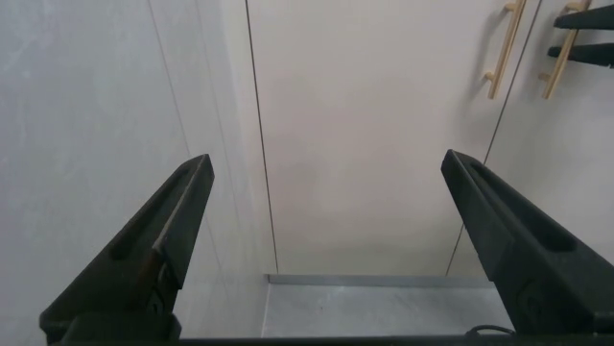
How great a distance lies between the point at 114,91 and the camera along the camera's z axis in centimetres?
20.4

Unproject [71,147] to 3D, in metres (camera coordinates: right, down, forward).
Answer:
(-0.130, -0.016, 0.172)

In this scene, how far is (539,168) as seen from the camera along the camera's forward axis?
22.65 inches

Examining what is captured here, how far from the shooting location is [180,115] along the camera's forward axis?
0.982ft

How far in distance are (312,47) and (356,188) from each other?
0.901 feet

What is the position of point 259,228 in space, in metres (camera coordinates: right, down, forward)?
(-0.098, 0.111, 0.669)

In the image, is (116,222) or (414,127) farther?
(414,127)

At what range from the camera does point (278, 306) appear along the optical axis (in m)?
0.806

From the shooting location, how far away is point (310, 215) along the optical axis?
0.645m

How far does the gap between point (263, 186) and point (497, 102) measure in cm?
43.4

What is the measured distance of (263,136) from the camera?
0.547 metres

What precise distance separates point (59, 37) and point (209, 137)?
0.223 meters

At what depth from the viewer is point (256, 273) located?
681 millimetres

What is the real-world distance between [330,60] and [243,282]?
1.350 ft

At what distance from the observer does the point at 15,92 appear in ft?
0.457

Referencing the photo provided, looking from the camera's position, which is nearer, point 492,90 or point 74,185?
point 74,185

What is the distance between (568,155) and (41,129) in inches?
28.95

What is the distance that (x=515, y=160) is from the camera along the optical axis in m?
0.567

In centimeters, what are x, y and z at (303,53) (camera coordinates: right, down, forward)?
(-0.2, -18.4, 46.3)

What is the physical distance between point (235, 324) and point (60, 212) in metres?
0.423

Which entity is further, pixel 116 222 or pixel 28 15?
pixel 116 222

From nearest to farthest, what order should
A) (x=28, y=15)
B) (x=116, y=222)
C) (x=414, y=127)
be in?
(x=28, y=15), (x=116, y=222), (x=414, y=127)

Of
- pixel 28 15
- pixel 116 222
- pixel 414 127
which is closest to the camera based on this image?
pixel 28 15
